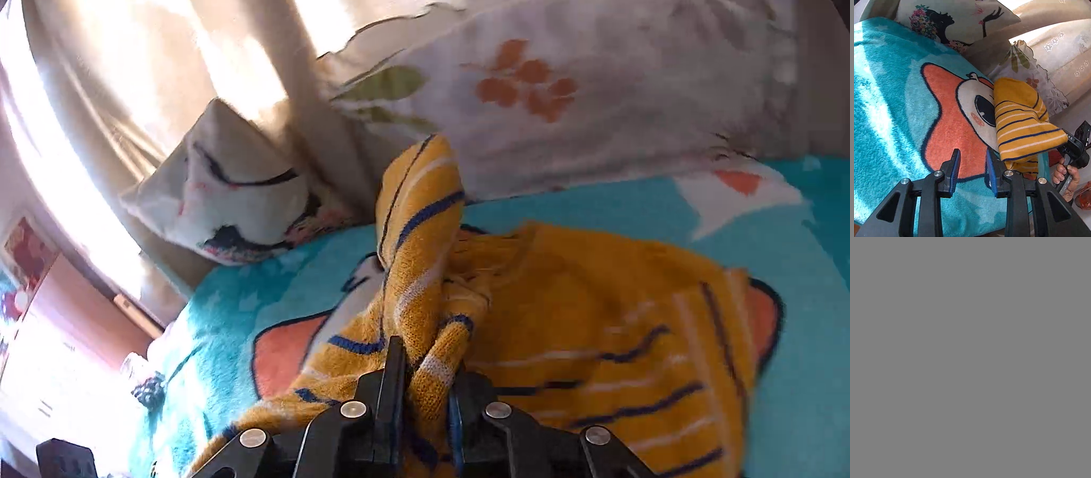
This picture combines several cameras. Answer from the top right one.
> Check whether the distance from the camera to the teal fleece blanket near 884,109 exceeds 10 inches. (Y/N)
N
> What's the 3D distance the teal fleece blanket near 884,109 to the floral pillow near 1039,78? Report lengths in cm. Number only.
52.1
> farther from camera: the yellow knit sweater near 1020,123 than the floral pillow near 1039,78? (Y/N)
N
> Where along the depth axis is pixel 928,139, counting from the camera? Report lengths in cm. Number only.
16.6
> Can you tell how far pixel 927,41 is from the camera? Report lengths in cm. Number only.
28.3
